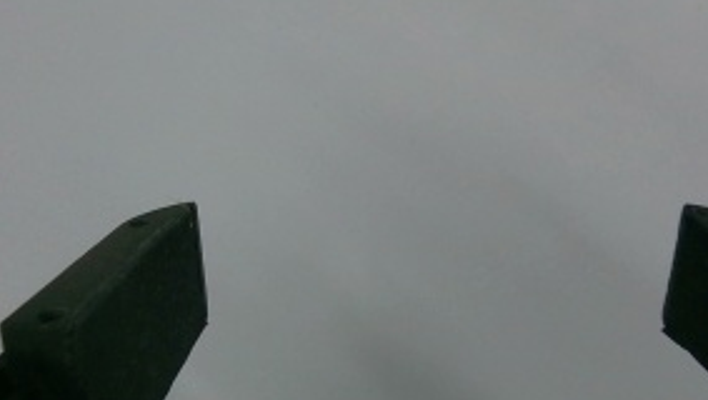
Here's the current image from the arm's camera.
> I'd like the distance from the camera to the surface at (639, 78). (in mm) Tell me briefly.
Around 232mm.
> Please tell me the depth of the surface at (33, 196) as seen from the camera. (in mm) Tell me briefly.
Around 166mm.
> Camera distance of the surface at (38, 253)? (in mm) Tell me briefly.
The depth is 156mm.
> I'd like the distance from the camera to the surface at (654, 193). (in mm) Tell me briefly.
Around 199mm.
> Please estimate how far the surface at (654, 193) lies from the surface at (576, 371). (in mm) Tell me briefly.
It's about 82mm.
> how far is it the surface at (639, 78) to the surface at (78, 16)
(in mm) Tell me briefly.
Somewhere around 231mm.
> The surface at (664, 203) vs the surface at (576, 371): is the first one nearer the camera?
no
